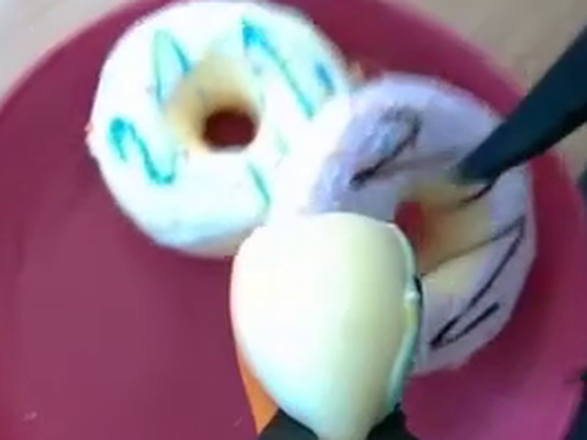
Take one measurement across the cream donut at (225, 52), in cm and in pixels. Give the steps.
Physical size ≈ 8.1 cm
Opposite edges: (131, 220), (272, 5)
Size in the image = √((272 − 131)² + (220 − 5)²) = 257 px
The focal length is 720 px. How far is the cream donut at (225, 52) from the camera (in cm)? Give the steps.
Depth = focal length × physical size ÷ size in the image = 720 × 8.1 ÷ 257 = 22.7 cm
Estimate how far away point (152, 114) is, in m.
0.218
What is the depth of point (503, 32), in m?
0.270
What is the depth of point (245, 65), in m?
0.219
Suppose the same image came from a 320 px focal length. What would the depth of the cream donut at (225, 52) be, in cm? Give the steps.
Depth = focal length × physical size ÷ size in the image = 320 × 8.1 ÷ 257 = 10.1 cm
